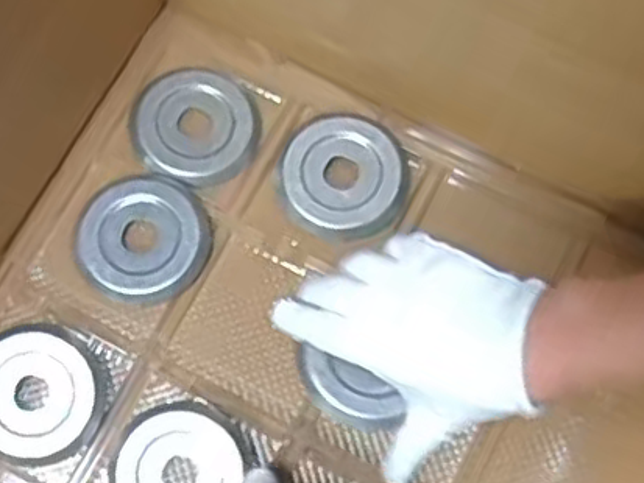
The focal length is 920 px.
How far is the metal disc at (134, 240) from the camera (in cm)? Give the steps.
Edges: (74, 240), (212, 240)
True size ≈ 8.6 cm
Size in the image = 212 − 74 = 138 px
Distance = focal length × true size / size in the image = 920 × 8.6 / 138 = 57.3 cm
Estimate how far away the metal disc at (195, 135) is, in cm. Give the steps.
Edges: (130, 128), (260, 128)
True size ≈ 8.5 cm
Size in the image = 260 − 130 = 130 px
Distance = focal length × true size / size in the image = 920 × 8.5 / 130 = 60.2 cm
